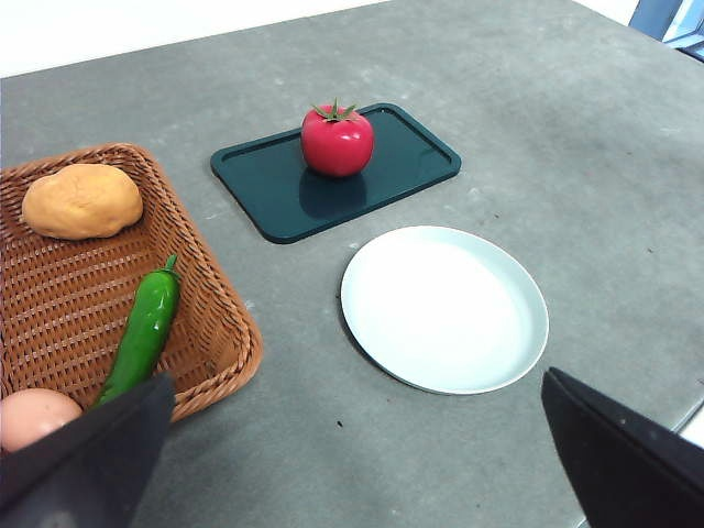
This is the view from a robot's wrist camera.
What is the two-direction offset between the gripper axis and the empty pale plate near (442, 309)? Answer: right by 7.6 cm; down by 13.0 cm
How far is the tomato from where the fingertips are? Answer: 43.1 cm
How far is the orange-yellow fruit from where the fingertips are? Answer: 38.7 cm
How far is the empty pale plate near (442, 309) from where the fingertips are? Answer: 34.8 cm
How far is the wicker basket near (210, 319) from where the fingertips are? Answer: 29.0 cm
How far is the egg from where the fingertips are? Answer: 29.0 cm
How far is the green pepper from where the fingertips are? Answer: 30.1 cm
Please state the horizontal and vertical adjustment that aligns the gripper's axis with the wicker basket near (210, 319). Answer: left by 11.7 cm; down by 10.5 cm
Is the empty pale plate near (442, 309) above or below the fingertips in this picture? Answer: above
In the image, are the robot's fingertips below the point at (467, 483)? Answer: no
